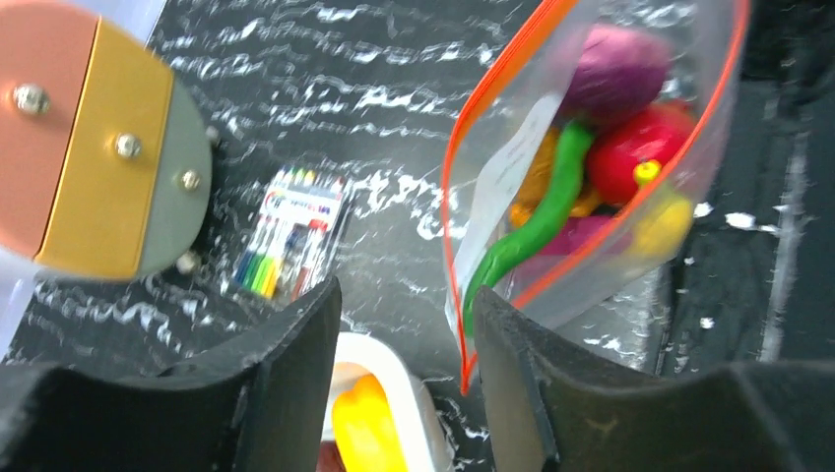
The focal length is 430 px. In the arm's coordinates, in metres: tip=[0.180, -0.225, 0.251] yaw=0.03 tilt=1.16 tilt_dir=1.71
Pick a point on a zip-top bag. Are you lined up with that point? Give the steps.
Zip-top bag: at (590, 137)
Going straight down, the gripper lands at: (477, 333)
Gap right in the image: about 0.088 m
Gap up in the image: about 0.112 m
Image right, in the arm's axes = (cos(yaw), sin(yaw)) = (cos(0.03), sin(0.03)) = (1.000, 0.030)
Image up, in the arm's axes = (-sin(yaw), cos(yaw)) = (-0.030, 1.000)
Move = gap right * image right + gap up * image up = 0.088 * (1.000, 0.030) + 0.112 * (-0.030, 1.000) = (0.085, 0.115) m
New position = tip + move = (0.180, -0.225) + (0.085, 0.115) = (0.265, -0.110) m
Distance to move = sqrt(0.085^2 + 0.115^2) = 0.143 m
Lined up (within 0.02 m)? 0.143 >= 0.02, so no
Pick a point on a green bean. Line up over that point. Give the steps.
Green bean: at (523, 243)
Going straight down, the gripper lands at: (477, 333)
Gap right in the image: about 0.042 m
Gap up in the image: about 0.040 m
Image right, in the arm's axes = (cos(yaw), sin(yaw)) = (cos(0.03), sin(0.03)) = (1.000, 0.030)
Image up, in the arm's axes = (-sin(yaw), cos(yaw)) = (-0.030, 1.000)
Move = gap right * image right + gap up * image up = 0.042 * (1.000, 0.030) + 0.040 * (-0.030, 1.000) = (0.041, 0.041) m
New position = tip + move = (0.180, -0.225) + (0.041, 0.041) = (0.221, -0.184) m
Distance to move = sqrt(0.041^2 + 0.041^2) = 0.058 m
Lined up before the move (within 0.02 m)? 0.058 >= 0.02, so no
